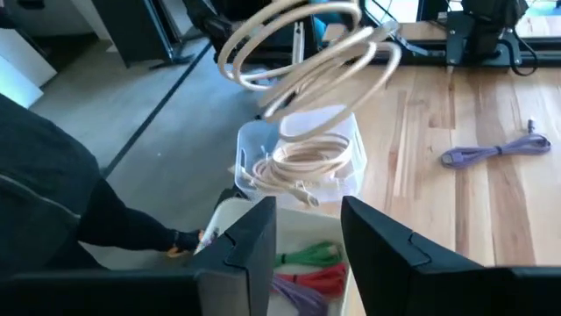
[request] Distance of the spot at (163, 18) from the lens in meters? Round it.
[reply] ~2.7 m
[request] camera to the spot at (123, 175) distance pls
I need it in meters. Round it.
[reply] ~1.9 m
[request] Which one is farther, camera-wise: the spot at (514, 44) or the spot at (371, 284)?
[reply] The spot at (514, 44)
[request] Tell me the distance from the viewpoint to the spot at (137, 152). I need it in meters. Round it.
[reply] ~2.0 m
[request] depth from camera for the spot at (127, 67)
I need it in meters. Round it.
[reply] ~2.9 m
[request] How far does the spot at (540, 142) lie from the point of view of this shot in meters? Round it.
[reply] ~0.4 m
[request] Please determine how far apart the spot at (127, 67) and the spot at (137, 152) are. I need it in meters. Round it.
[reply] ~1.4 m
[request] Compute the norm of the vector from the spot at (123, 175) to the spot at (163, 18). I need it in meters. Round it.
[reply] ~1.7 m
